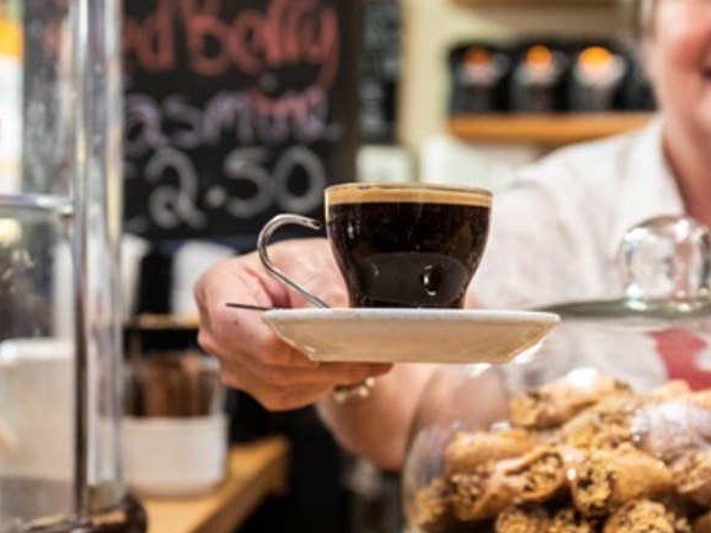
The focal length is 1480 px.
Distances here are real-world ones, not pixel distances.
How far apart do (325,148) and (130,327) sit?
695mm

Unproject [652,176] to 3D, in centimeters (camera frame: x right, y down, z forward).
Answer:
(38, -12, 189)

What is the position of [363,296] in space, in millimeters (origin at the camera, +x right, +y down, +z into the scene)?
(5, 17, 865)

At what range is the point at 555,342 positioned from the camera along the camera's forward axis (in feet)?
3.80

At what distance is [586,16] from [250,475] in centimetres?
232

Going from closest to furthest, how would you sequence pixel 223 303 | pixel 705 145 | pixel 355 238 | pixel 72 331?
pixel 355 238 → pixel 223 303 → pixel 72 331 → pixel 705 145

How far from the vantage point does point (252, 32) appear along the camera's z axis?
122 inches

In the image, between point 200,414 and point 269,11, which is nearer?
point 200,414

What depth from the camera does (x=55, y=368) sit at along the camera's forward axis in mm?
1786

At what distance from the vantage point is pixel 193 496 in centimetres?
208

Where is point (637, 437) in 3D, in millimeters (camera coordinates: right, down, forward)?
(193, 117, 1012)

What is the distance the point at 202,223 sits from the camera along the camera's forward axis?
312 cm

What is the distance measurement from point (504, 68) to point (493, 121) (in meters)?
0.16

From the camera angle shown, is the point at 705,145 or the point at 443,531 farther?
the point at 705,145

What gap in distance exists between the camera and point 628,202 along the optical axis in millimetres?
1878

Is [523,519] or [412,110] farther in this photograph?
[412,110]

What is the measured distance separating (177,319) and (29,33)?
64.2 inches

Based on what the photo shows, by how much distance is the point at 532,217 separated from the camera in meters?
1.89

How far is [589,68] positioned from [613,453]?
308 centimetres

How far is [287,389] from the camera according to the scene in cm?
107

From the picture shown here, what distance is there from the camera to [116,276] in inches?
54.1

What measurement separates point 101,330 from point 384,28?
10.2 feet

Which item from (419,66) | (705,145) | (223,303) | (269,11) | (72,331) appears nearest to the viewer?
(223,303)
